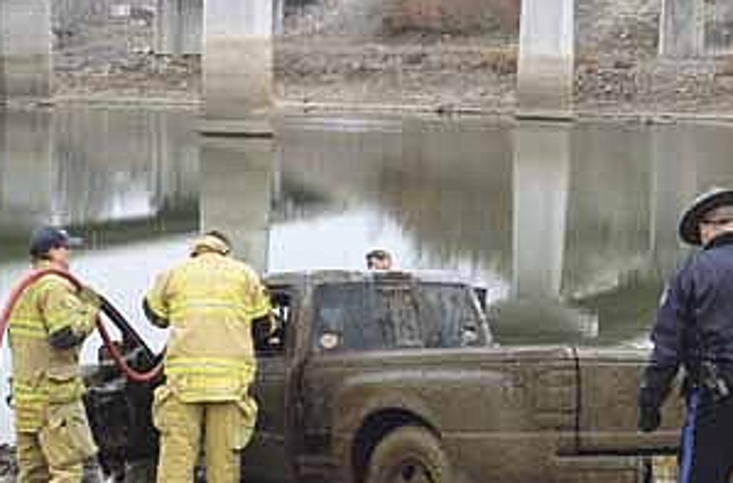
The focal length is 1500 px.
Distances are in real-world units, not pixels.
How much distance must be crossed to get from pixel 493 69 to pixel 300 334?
7111 cm

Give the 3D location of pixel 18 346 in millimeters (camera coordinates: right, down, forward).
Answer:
(-1833, 554, 7802)

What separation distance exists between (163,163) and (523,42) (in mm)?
27218

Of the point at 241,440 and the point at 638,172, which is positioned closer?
the point at 241,440

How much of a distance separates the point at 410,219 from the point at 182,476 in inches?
821

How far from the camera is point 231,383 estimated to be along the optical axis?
8.01 m

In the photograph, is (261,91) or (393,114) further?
(393,114)

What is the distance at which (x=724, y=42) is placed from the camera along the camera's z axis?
268 feet

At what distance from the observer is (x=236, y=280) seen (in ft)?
26.5

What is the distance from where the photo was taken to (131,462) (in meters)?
9.49

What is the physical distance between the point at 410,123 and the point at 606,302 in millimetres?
45199

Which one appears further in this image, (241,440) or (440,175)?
(440,175)

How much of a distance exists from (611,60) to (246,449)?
7162 centimetres

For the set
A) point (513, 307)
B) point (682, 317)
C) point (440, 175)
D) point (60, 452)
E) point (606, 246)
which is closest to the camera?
point (682, 317)

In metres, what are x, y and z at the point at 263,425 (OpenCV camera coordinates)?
(-0.60, 1.08, 8.75)

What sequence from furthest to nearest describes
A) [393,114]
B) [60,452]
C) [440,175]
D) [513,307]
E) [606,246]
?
[393,114]
[440,175]
[606,246]
[513,307]
[60,452]

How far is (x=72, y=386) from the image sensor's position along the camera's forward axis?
7.87 meters

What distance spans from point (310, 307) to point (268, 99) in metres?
43.2

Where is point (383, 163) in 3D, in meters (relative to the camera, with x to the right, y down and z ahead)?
(0.46, -2.19, 42.39)

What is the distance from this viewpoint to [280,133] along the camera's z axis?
57.5 m

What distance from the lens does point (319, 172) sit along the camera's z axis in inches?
1549

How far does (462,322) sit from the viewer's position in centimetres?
897

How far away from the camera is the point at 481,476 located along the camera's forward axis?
7592mm
